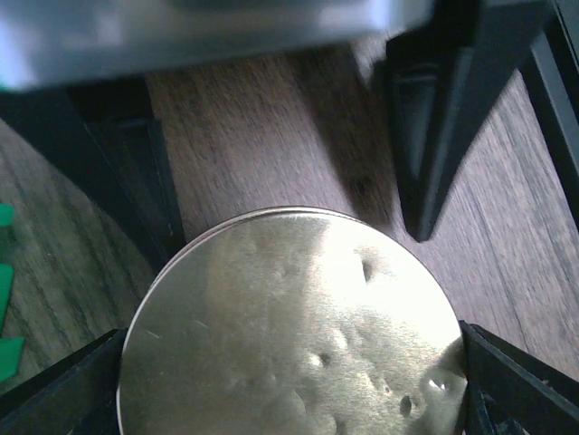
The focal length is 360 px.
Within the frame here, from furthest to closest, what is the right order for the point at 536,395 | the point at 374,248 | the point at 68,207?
the point at 68,207 > the point at 374,248 > the point at 536,395

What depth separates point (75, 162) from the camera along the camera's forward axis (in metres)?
0.090

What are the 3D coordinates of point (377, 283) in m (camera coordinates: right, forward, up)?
(0.020, 0.083, -0.015)

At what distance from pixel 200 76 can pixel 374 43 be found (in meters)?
0.074

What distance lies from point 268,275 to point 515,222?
12.9 centimetres

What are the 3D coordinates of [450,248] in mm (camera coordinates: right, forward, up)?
(69, 154, -12)

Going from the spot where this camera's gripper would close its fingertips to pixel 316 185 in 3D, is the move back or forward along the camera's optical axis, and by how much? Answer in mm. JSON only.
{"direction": "forward", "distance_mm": 53}

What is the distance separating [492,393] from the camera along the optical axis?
77mm

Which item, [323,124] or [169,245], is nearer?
[169,245]

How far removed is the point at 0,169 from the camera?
0.138 m

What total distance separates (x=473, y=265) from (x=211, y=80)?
13.7 cm

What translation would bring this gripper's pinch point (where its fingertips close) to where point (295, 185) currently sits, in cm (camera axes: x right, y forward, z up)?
(0.0, 5.2, 4.9)

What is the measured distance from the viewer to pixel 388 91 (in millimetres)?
137

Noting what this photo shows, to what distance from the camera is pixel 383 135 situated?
151 millimetres

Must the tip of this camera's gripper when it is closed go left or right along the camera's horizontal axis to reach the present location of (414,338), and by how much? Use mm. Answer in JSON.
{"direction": "right", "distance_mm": 28}

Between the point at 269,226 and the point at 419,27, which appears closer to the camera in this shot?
the point at 269,226

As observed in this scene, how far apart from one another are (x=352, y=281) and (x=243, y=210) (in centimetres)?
7.4

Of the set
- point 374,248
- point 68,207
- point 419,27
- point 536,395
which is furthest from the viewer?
point 68,207

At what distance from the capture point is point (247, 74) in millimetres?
146

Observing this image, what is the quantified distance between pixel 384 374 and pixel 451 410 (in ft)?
0.061

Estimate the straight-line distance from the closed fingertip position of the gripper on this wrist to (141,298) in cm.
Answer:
7.8

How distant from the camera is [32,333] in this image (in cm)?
13.9

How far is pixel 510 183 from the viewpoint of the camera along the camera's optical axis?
156 millimetres

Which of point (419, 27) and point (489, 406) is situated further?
point (419, 27)

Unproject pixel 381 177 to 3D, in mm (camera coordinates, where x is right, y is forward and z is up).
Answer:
(37, 151, 18)

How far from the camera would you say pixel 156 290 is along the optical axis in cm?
7.9

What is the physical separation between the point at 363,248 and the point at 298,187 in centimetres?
6.9
